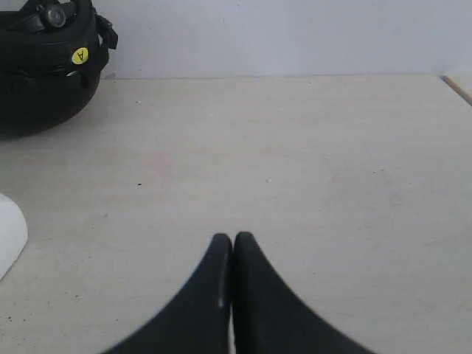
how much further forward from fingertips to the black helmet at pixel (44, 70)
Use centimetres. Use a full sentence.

Looking down the gripper's axis, the fingertips are behind the black helmet at pixel (44, 70) by 33.3cm.

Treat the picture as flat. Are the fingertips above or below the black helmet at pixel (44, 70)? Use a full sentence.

In the picture, the fingertips are below the black helmet at pixel (44, 70).

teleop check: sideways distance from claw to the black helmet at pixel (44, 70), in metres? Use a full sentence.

The lateral shift required before the jaws line up with the black helmet at pixel (44, 70) is 0.214m left.

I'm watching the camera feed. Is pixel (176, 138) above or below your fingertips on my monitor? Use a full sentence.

Pixel (176, 138) appears above the fingertips in the picture.

